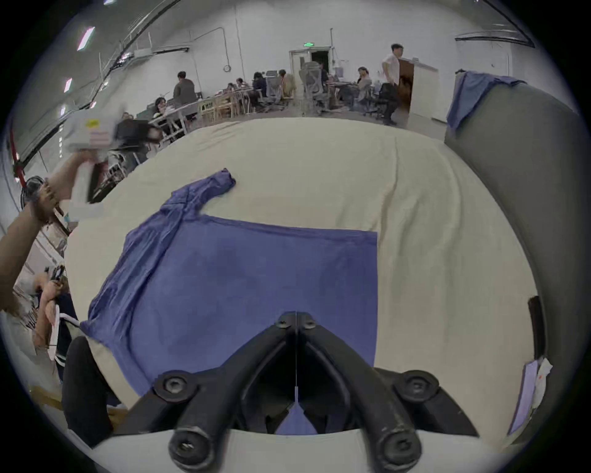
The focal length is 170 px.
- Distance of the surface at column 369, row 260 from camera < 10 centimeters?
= nope
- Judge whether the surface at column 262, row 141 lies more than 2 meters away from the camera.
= nope
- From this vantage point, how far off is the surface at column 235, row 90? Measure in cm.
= 383.4
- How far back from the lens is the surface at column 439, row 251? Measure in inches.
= 10.1
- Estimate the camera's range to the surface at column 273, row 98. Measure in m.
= 3.476
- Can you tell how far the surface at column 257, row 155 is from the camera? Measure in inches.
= 22.4
